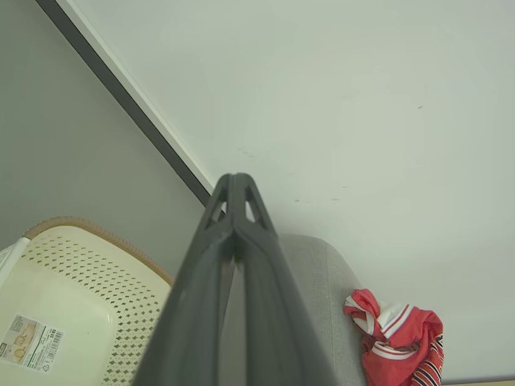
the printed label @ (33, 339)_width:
8 cm
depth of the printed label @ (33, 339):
44 cm
